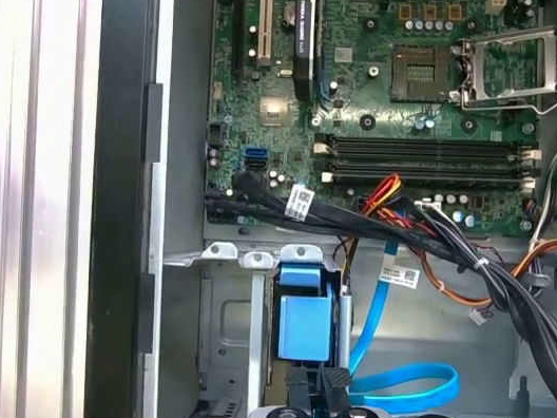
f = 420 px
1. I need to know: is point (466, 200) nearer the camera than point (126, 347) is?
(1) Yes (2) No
(2)
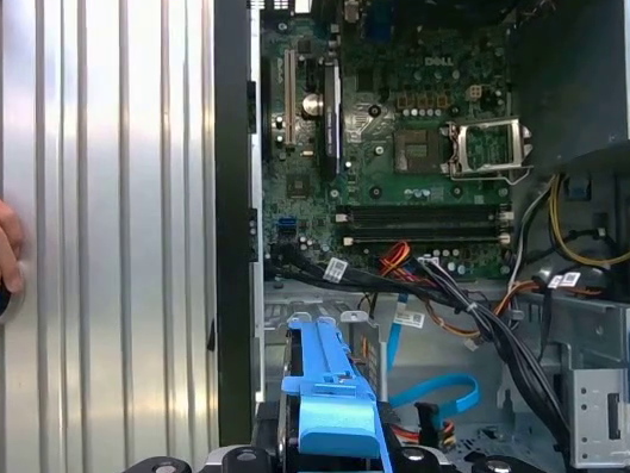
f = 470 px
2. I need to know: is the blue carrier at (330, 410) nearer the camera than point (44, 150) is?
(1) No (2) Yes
(2)
